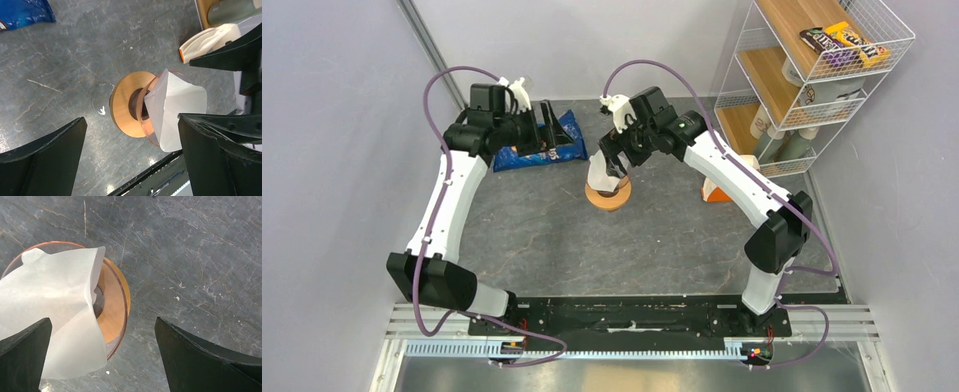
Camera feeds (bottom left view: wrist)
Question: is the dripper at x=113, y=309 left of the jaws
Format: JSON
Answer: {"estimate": false}

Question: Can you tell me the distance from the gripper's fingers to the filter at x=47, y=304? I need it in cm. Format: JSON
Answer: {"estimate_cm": 4.4}

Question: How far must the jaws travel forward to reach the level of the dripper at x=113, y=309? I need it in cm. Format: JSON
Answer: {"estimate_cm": 4.9}

